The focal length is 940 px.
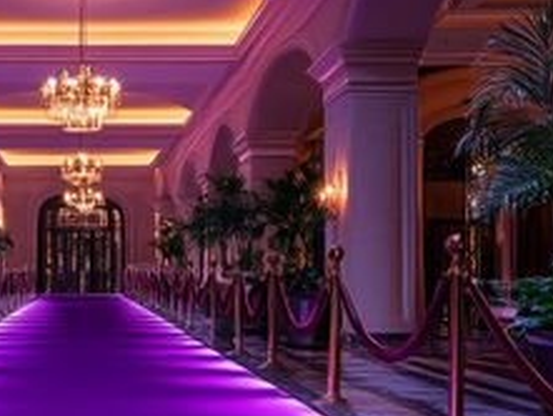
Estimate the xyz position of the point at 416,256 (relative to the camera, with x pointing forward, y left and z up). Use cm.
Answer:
(1037, -143, -53)

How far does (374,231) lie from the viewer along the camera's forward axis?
10.3 metres

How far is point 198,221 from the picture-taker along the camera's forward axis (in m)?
17.0

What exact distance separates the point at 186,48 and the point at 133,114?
7629 mm

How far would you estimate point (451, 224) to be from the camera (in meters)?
19.9

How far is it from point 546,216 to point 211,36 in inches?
317

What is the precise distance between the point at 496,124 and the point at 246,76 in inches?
387

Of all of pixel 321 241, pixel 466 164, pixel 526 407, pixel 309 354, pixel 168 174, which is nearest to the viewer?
pixel 526 407

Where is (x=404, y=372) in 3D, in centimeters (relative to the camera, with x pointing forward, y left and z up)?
(832, -106, -141)

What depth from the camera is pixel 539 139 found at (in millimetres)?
5283

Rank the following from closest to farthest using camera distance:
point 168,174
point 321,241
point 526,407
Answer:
1. point 526,407
2. point 321,241
3. point 168,174

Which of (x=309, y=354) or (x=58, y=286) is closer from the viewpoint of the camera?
(x=309, y=354)

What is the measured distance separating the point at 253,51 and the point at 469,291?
402 inches

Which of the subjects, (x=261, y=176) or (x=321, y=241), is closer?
(x=321, y=241)

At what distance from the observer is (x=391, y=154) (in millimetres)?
10405

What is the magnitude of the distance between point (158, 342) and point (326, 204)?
2.58 metres

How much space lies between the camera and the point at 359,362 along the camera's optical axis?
9223 mm

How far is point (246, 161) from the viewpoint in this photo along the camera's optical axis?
16206mm

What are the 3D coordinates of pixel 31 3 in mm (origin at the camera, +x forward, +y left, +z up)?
(13170, 3470, 2909)

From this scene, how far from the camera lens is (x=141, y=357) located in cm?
930

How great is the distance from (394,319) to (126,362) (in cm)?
300

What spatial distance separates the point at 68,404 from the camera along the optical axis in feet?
19.2
